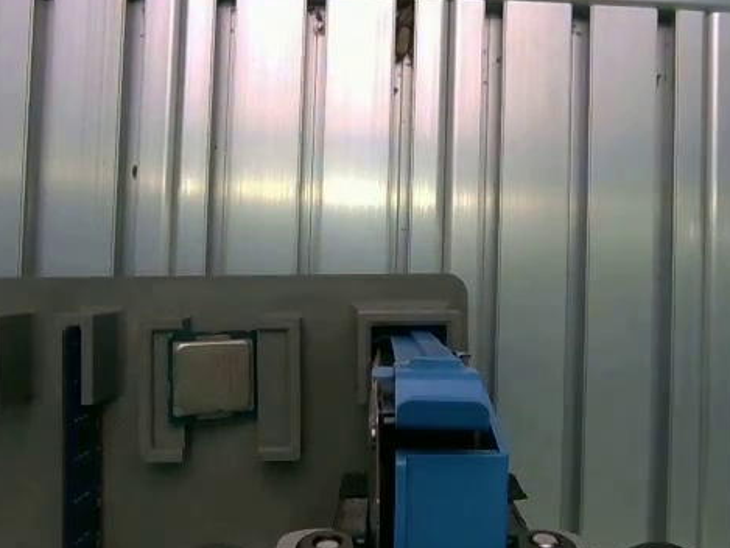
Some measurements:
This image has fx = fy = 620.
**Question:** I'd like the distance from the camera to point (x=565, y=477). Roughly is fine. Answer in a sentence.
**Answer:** Measured from the camera, point (x=565, y=477) is 27 cm away.

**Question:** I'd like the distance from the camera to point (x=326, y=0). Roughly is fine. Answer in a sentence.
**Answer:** Measured from the camera, point (x=326, y=0) is 28 cm away.

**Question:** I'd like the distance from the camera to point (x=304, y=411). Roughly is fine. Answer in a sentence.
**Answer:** Measured from the camera, point (x=304, y=411) is 26 cm away.

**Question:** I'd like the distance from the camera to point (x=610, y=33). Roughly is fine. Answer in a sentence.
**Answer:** Measured from the camera, point (x=610, y=33) is 28 cm away.

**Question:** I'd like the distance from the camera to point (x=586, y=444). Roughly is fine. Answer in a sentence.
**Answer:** Measured from the camera, point (x=586, y=444) is 27 cm away.

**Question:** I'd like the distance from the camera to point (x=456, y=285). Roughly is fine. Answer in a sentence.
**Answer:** Measured from the camera, point (x=456, y=285) is 26 cm away.

